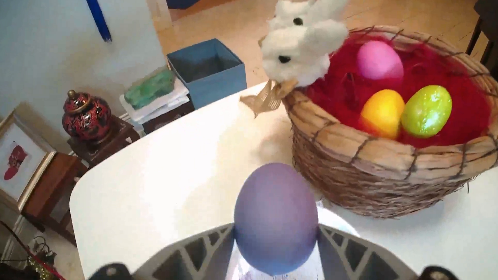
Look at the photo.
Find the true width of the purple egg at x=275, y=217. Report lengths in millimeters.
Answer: 41 millimeters
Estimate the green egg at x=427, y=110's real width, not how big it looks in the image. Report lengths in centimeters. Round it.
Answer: 3 centimeters
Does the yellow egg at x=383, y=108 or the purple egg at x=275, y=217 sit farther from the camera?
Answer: the yellow egg
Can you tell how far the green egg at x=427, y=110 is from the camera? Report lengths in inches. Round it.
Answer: 7 inches
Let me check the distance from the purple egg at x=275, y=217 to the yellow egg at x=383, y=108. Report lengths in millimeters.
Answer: 151 millimeters
